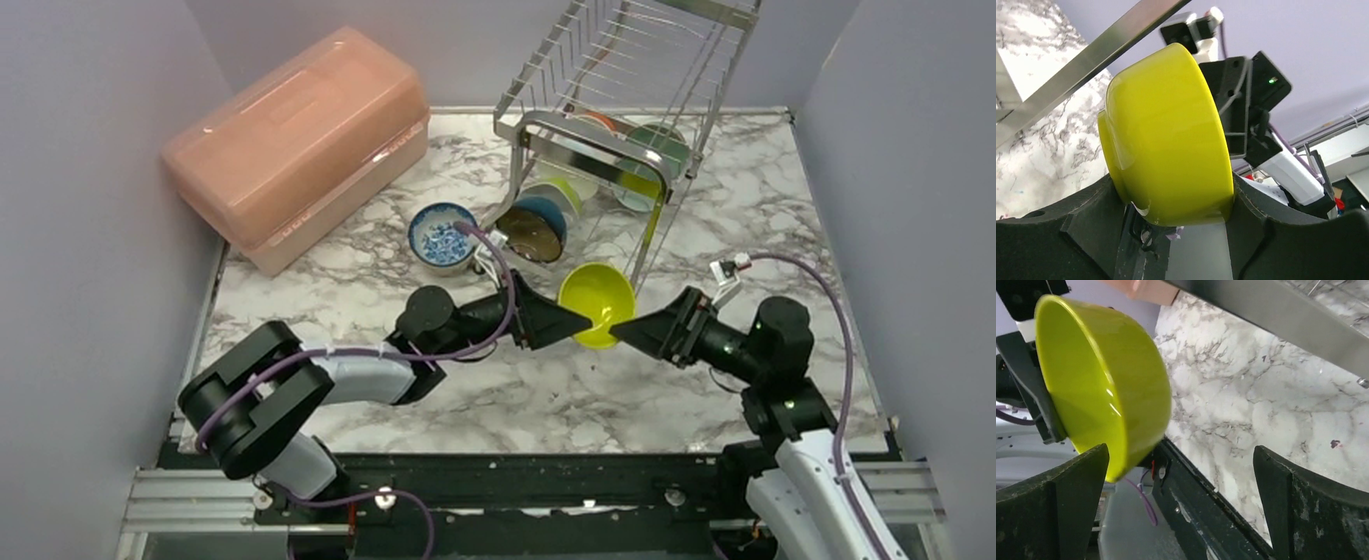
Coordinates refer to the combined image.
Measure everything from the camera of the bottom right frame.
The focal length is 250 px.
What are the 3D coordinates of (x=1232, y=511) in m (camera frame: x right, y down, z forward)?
(0.072, 0.131, 0.352)

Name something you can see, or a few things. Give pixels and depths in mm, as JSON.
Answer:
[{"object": "bowl", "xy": [1098, 390], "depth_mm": 201}]

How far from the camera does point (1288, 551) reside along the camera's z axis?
94 mm

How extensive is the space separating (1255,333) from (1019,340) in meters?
0.29

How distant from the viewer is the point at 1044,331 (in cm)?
16.2

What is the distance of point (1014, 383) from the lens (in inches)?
11.26

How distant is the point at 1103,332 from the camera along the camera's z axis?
12.1cm

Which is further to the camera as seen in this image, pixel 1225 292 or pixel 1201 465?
pixel 1201 465

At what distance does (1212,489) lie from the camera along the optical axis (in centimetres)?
40.1

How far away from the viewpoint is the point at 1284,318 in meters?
0.11

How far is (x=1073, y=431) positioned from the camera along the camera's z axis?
0.19 m

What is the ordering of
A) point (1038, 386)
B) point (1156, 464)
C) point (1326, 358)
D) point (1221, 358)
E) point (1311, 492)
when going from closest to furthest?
point (1311, 492)
point (1326, 358)
point (1038, 386)
point (1221, 358)
point (1156, 464)

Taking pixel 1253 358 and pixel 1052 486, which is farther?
pixel 1253 358

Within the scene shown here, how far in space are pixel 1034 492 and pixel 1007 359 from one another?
172mm

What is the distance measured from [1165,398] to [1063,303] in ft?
0.23

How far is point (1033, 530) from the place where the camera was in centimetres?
8.0

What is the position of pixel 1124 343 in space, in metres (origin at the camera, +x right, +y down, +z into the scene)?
(-0.030, -0.040, 0.127)

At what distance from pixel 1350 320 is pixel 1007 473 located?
873 millimetres
